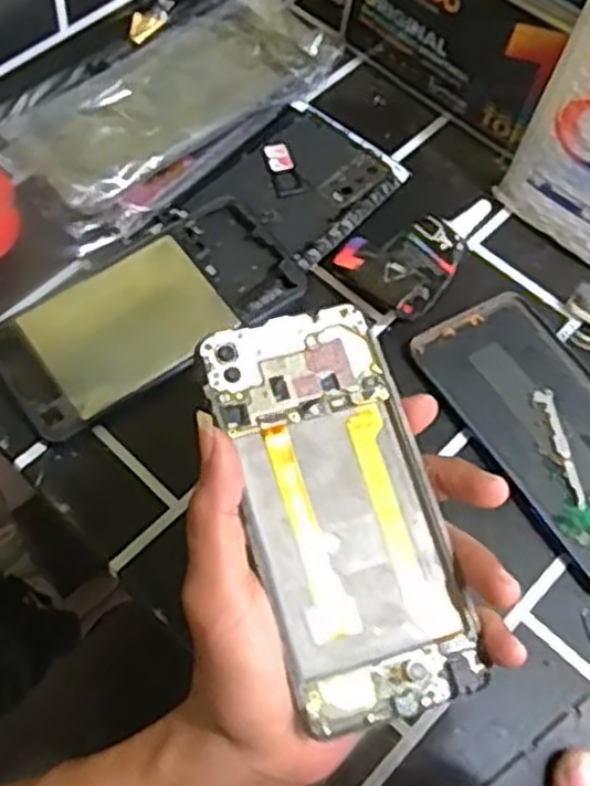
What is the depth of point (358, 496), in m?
0.311
